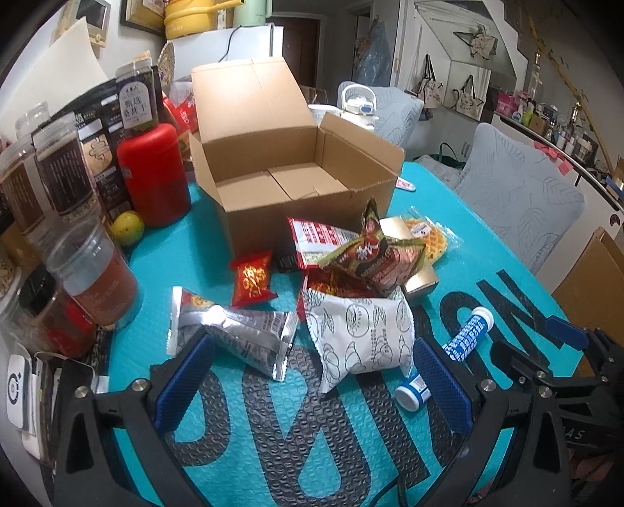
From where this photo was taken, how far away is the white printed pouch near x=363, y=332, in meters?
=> 0.185 m or so.
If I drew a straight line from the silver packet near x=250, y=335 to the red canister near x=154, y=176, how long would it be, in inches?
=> roughly 10.1 in
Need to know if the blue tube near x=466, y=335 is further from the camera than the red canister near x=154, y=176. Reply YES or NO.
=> NO
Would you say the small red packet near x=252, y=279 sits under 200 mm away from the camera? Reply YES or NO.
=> NO
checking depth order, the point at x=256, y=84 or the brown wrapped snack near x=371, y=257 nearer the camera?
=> It looks like the brown wrapped snack near x=371, y=257 is nearer.
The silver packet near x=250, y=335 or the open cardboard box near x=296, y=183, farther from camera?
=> The open cardboard box sits farther back.
